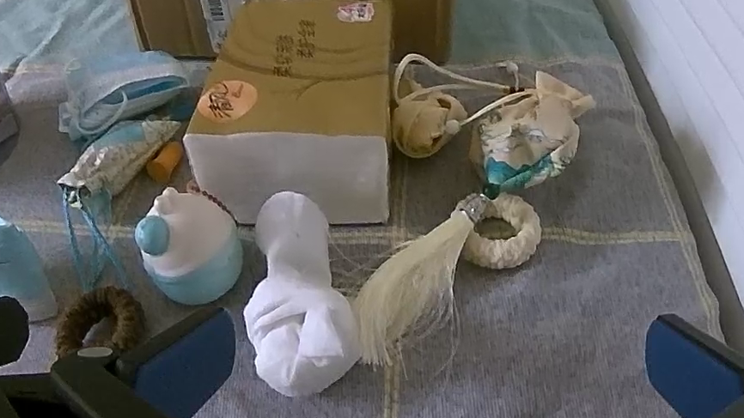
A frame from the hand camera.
Question: If the left half of the photo were blacked out, could you still see the blue-and-white round toy?
Answer: no

Question: Should someone behind the camera, looking the same way, grab the blue-and-white round toy with their right or left hand if they want to reach across their body?
Answer: right

Question: After applying np.flipud to the image, which would appear higher, the blue-and-white round toy or the tissue pack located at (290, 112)?
Answer: the blue-and-white round toy

Question: Which one is the better candidate to cover up the other by being placed over it, the blue-and-white round toy or the tissue pack?
Answer: the tissue pack

Question: If the photo were rotated 90 degrees clockwise, which would be further right: the tissue pack or the blue-and-white round toy?
Answer: the tissue pack

Question: If the tissue pack were tagged 'small' and the blue-and-white round toy tagged 'large', would the tags be wrong?
Answer: yes

